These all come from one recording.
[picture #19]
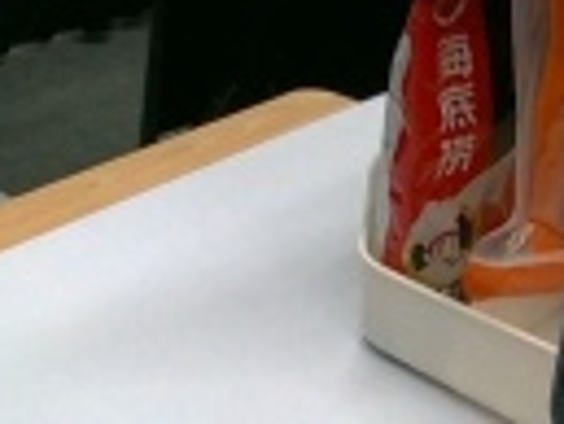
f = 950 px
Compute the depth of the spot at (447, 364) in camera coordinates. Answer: 415 mm
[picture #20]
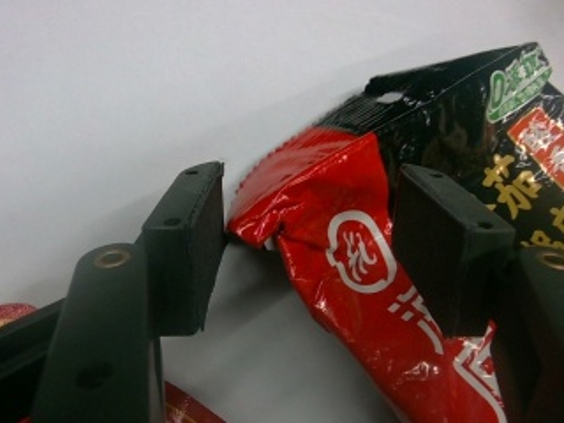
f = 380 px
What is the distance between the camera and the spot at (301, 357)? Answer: 114 mm
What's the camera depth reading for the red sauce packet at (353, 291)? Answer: 101 mm
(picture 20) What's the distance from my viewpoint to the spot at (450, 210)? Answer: 79 mm
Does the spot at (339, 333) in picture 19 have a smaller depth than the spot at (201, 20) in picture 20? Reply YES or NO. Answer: NO
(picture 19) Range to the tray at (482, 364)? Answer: 402 mm
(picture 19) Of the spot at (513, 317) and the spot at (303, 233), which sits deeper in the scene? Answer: The spot at (303, 233)
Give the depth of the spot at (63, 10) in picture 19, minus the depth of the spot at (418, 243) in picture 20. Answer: 2611 mm
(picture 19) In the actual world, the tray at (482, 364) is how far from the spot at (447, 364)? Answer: 18 mm
